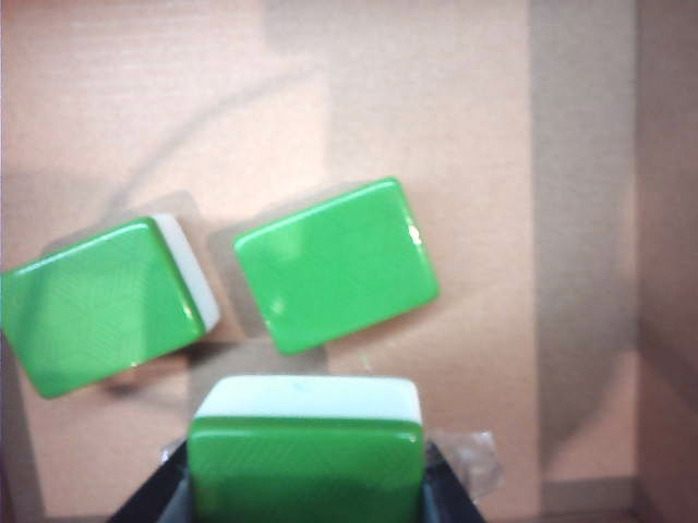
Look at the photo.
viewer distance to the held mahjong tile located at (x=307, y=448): 0.084 meters
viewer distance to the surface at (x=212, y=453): 0.085 meters
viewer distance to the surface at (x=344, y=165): 0.140 meters
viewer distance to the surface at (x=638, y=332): 0.148 meters
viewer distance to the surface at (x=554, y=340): 0.148 meters
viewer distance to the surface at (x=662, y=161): 0.134 meters
